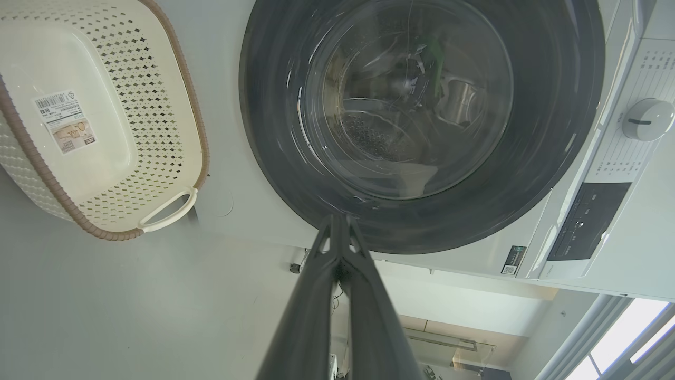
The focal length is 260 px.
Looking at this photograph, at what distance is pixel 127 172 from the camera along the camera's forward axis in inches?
16.36

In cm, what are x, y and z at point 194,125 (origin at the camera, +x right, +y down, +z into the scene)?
(-22.8, -9.2, 40.9)

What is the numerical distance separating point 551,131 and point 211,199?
1.918 feet

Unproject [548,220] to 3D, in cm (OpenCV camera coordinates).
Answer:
(34.9, 6.1, 41.3)

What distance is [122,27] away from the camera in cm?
33.2

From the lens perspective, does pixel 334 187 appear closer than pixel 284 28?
No

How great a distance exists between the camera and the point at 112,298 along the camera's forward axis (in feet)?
1.49

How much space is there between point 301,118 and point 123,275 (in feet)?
1.48

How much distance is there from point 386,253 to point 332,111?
0.859 ft

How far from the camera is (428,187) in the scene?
43.4 cm

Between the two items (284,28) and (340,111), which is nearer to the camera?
(284,28)

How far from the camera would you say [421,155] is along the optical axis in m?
0.43

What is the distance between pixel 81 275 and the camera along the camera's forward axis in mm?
398

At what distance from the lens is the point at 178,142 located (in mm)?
417

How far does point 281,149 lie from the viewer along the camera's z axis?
0.41 metres

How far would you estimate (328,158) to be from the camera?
461 mm

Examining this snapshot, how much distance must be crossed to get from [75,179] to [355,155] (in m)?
0.43

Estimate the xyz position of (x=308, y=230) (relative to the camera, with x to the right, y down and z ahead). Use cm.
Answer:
(-5.5, 9.4, 51.1)

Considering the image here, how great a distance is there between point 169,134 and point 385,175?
1.200 feet

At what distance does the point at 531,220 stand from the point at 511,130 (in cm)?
17.1
